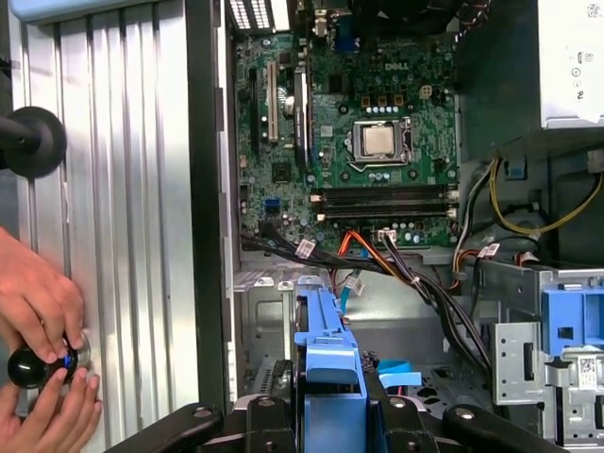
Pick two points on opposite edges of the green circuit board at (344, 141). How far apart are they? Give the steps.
True size ≈ 24.2 cm
Edge pixels: (238, 143), (455, 139)
Size in the image = √((455 − 238)² + (143 − 139)²) = 217 px
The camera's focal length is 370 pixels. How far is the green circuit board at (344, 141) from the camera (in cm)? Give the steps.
Distance from the camera = focal length × true size ÷ size in the image = 370 × 24.2 ÷ 217 = 41.3 cm
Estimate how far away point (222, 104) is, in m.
0.27
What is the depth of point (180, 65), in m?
0.44
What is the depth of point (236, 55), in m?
0.42
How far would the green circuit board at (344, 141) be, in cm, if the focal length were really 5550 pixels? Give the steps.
Distance from the camera = focal length × true size ÷ size in the image = 5550 × 24.2 ÷ 217 = 618.9 cm
